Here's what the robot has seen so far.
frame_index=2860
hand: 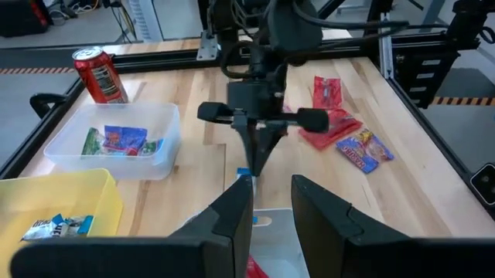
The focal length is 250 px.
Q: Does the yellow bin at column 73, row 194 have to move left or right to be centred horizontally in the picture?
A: right
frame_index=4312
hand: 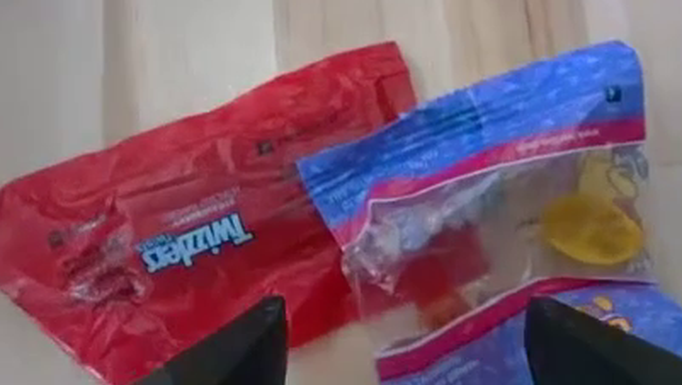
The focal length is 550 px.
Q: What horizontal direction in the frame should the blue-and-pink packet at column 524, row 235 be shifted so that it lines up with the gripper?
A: left
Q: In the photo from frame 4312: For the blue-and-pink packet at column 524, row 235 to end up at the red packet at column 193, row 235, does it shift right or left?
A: left
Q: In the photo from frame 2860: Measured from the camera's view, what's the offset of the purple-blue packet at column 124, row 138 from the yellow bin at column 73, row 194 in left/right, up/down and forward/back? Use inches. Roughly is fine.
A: right 2 inches, up 3 inches, forward 3 inches
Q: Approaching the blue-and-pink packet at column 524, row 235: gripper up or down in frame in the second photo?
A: up
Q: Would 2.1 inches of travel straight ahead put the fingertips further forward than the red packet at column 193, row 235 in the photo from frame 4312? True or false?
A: true
